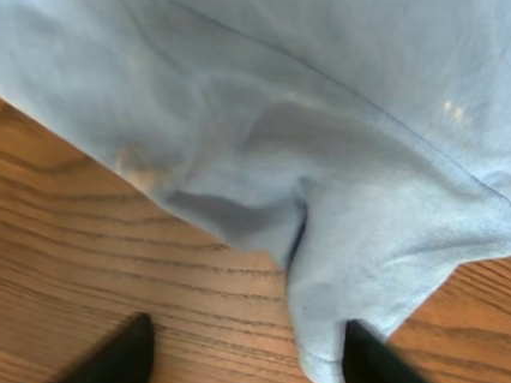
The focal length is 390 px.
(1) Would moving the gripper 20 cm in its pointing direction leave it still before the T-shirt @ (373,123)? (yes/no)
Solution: No.
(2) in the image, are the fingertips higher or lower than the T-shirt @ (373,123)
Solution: Lower.
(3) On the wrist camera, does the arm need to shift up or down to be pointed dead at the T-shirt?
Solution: Up.
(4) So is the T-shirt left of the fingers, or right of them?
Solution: Right.
